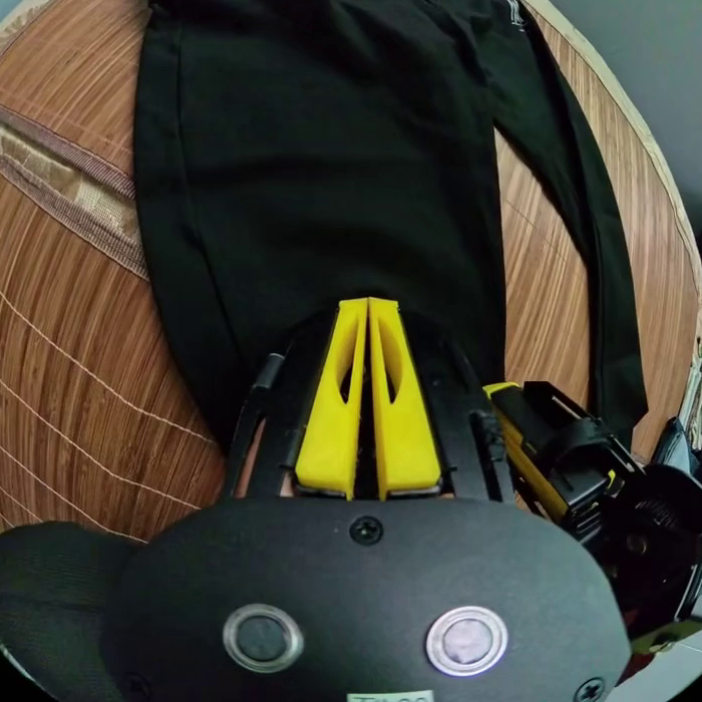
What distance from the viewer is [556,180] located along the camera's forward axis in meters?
0.206

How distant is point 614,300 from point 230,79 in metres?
0.442

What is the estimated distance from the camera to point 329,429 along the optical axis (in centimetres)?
7.6

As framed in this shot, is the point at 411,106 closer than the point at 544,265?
Yes

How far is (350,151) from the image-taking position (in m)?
0.154

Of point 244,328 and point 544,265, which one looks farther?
point 544,265

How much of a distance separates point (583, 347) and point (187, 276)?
0.380 metres

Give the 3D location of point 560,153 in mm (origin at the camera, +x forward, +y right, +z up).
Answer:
(203, 230, 207)

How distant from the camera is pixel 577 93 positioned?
0.220 m

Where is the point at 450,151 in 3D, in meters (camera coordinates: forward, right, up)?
(0.166, 0.074, 0.146)

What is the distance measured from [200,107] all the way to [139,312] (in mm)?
136

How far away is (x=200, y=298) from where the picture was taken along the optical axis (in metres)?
0.148

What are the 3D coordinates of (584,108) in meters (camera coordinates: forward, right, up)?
(0.227, 0.360, 0.357)

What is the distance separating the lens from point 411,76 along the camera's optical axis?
0.142 m

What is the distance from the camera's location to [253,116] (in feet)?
0.436

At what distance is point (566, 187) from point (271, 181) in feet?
0.972

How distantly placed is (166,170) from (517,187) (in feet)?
0.927

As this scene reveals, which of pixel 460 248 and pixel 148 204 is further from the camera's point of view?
pixel 460 248

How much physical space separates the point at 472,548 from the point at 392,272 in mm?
160

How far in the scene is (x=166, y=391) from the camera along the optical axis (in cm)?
15.3

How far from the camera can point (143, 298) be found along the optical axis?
0.459 ft
